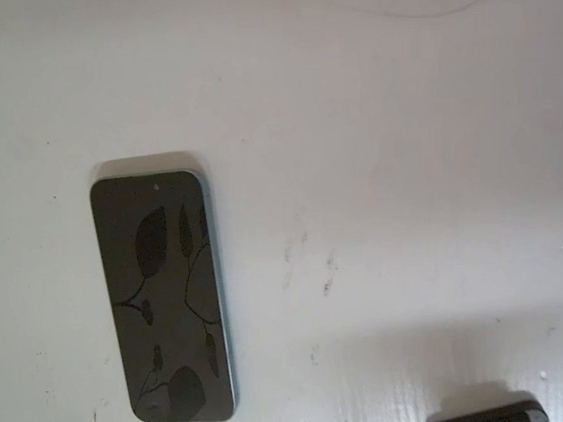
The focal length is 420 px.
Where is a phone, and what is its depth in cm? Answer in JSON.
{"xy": [153, 217], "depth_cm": 24.3}
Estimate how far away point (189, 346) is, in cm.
25.5
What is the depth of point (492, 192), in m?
0.23
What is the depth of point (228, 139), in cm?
23.8
